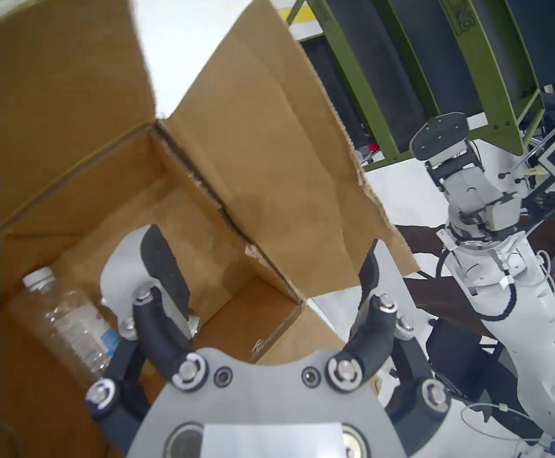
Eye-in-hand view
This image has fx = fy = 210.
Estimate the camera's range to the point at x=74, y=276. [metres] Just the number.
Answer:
0.257
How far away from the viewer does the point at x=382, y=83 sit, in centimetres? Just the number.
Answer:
76.5
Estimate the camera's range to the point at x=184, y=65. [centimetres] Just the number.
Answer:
33.0
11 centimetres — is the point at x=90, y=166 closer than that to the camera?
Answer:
No.
